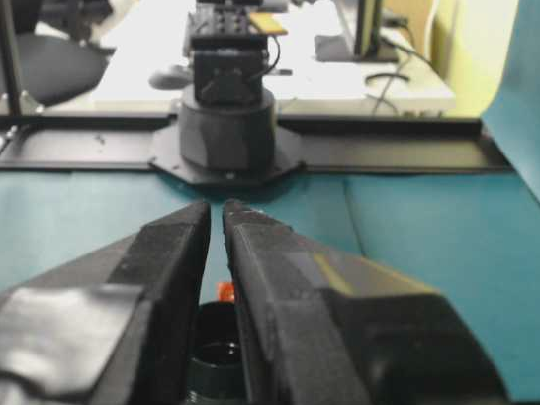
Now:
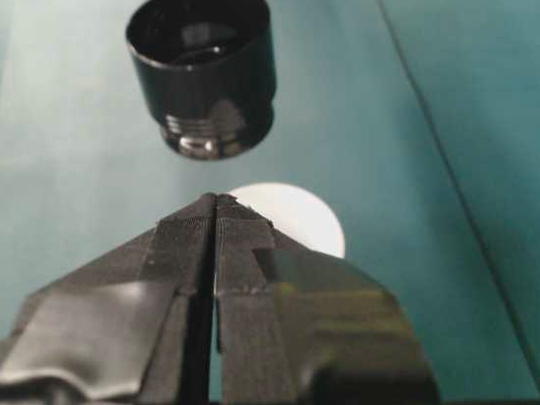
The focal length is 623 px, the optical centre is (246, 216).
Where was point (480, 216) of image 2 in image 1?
out of view
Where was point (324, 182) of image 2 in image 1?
out of view
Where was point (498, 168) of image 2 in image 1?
out of view
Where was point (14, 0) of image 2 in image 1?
[49, 231]
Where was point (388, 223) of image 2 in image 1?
out of view
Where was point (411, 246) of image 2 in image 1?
out of view
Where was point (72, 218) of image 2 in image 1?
out of view
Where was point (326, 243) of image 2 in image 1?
out of view
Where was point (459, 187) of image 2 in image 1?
out of view
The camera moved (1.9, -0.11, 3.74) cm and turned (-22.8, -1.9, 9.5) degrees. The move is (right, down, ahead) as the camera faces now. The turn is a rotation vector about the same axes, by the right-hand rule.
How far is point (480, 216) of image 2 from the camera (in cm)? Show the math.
In image 1: out of view, so can't triangulate
Depth by eye ~ 39.9 cm
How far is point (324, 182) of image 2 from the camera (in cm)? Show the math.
In image 1: out of view, so can't triangulate
Depth by eye ~ 43.1 cm
